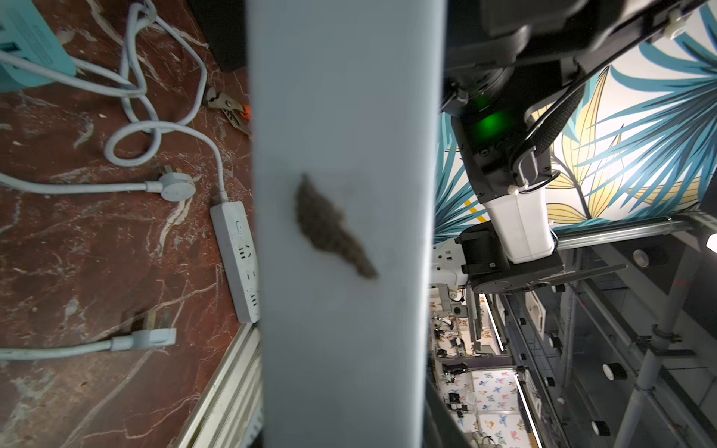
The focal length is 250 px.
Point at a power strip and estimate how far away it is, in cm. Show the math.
Location: (230, 221)
Endpoints: (225, 202), (255, 321)
Size in pixels = √((255 - 225)² + (321 - 202)²) = 123 px
Real size ≈ 17.5 cm
Distance from the camera = focal length × real size / size in pixels = 250 × 17.5 / 123 = 35.6 cm
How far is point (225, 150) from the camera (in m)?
0.427
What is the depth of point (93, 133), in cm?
25.4
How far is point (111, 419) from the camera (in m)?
0.228
